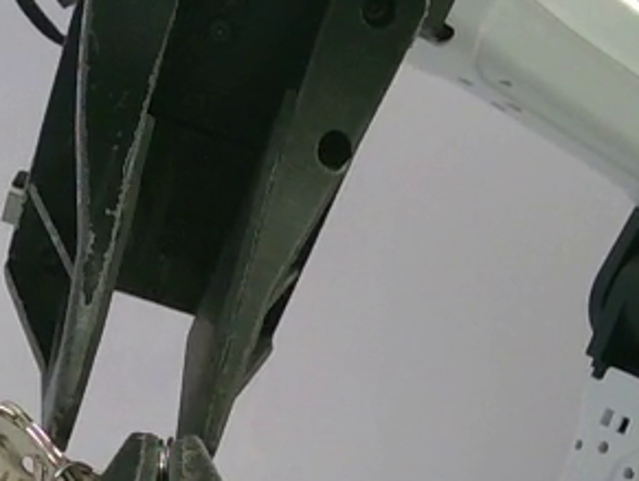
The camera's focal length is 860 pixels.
**Question:** How far off is point [380, 343] from whoever took this picture?
**Answer:** Point [380, 343] sits about 75.2 centimetres away.

**Question:** Give the depth of point [596, 301] relative to the camera.
**Answer:** Somewhere near 45.5 centimetres.

**Question:** Of the two, point [376, 446] and point [216, 91], which is closest to the camera?
**Answer:** The closer one is point [216, 91].

**Question:** Could you check if point [446, 315] is closer to the camera than 160 centimetres?
**Answer:** yes

**Question:** Would you say point [389, 356] is behind point [277, 205], depth-wise, from the camera's view?
**Answer:** yes

